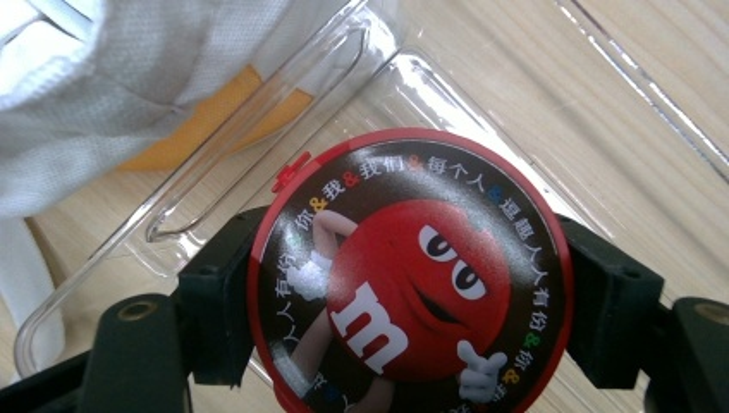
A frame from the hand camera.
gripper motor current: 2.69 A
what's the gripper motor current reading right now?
the gripper motor current is 2.69 A.
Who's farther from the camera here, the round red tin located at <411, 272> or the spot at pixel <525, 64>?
The spot at pixel <525, 64>.
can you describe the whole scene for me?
a round container with a red rim and a cartoon candy character on its lid is held between two black gripper fingers. behind it there's a clear plastic tray on a light wood surface. some whitish fabric with a bit of orange sits in the upper left.
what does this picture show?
a black gripper holding a round m&m's container over a clear plastic tray on a light wooden surface.
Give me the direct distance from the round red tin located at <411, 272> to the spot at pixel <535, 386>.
About 3.2 centimetres.
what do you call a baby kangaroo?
a joey
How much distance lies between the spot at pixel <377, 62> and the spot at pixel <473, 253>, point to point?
About 12.5 centimetres.
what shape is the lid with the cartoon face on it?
round
